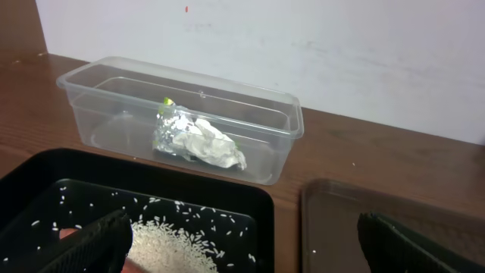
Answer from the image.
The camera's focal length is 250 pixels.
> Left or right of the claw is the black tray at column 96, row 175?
Left
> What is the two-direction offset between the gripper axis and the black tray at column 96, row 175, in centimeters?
17.7cm to the left; 9.9cm down
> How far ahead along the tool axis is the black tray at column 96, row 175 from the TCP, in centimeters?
~17.2cm
